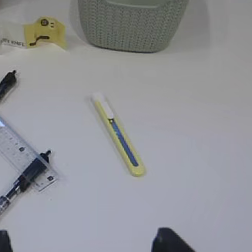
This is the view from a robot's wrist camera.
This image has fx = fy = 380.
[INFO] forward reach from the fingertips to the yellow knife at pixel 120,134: 0.303 m
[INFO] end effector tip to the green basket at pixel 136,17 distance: 0.423 m
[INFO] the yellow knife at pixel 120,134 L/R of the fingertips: right
